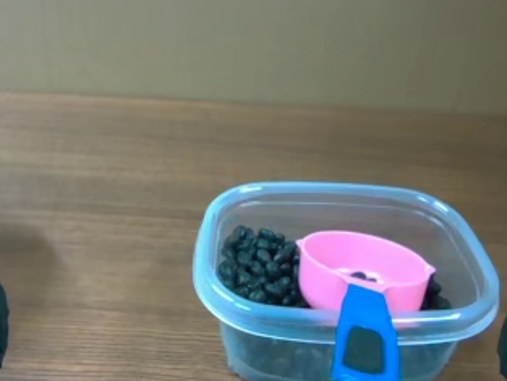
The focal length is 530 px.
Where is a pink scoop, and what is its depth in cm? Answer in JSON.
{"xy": [342, 255], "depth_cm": 33.0}
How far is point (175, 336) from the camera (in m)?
0.32
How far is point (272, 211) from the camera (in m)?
0.34
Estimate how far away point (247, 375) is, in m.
0.28
